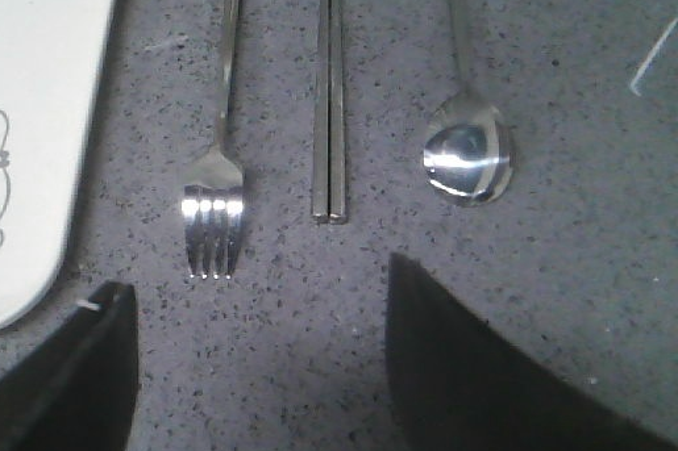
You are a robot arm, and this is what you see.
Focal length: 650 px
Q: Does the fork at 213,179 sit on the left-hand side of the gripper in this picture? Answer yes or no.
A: Yes
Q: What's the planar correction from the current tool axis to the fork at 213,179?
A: Left by 0.021 m, down by 0.038 m
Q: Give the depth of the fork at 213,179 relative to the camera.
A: 0.273 m
